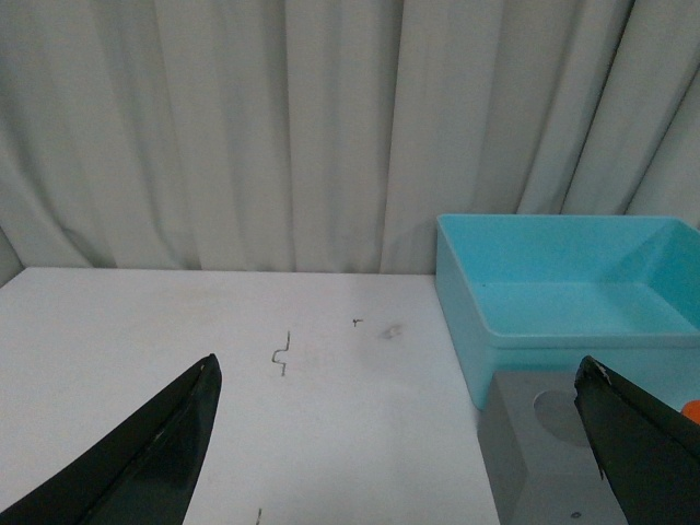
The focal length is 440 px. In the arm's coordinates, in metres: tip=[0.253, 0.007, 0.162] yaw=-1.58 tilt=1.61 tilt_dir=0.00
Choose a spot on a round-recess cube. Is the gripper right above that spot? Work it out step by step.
Round-recess cube: pixel (546, 461)
Spot straight below the gripper: below the picture
Gap right in the picture ≈ 0.125 m
Gap up in the picture ≈ 0.112 m
Picture right, in the arm's axes = (cos(yaw), sin(yaw)) = (cos(-1.58), sin(-1.58)) = (-0.009, -1.000)
Picture up, in the arm's axes = (-sin(yaw), cos(yaw)) = (1.000, -0.009)
Move = gap right × picture right + gap up × picture up = 0.125 × (-0.009, -1.000) + 0.112 × (1.000, -0.009) = (0.111, -0.126) m
New position = tip + move = (0.253, 0.007) + (0.111, -0.126) = (0.364, -0.119) m
Distance to move = √(0.111² + (-0.126)²) = 0.168 m
Lined up (within 0.02 m)? 0.168 ≥ 0.02, so no
